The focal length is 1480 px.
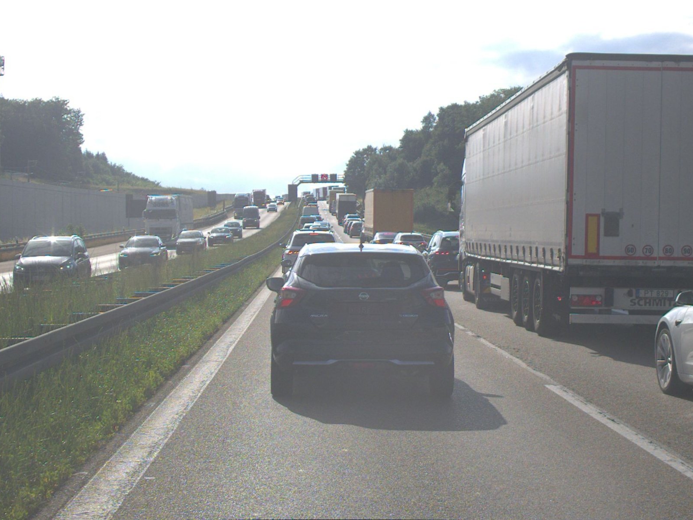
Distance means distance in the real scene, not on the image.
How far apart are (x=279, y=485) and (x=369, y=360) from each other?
443 cm

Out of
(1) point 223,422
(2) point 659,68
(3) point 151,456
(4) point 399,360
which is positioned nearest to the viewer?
(3) point 151,456

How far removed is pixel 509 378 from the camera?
638 inches

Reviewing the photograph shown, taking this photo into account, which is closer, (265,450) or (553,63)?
(265,450)

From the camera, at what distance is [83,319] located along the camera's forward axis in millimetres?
13478

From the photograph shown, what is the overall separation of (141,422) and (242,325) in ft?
43.0

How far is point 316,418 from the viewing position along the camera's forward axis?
12.6 metres

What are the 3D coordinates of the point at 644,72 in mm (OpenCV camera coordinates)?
(4040, -2525, 20154)

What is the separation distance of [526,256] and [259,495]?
17372 millimetres

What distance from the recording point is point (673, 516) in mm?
8112

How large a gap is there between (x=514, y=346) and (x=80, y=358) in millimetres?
9069

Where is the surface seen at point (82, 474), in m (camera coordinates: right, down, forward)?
(-1.70, 1.37, 9.58)

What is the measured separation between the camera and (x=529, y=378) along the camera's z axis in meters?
16.2

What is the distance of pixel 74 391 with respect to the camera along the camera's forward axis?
35.7 ft

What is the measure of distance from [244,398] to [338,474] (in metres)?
4.58

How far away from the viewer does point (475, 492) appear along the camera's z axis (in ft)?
29.4

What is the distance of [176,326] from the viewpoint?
1859cm

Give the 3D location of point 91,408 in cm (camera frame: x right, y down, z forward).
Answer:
(-195, 113, 1131)

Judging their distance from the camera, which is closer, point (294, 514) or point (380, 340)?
point (294, 514)

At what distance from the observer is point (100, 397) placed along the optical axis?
39.6 ft

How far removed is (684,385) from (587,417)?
201cm

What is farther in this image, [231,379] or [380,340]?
[231,379]

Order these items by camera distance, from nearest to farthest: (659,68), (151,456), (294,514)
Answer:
(294,514) → (151,456) → (659,68)
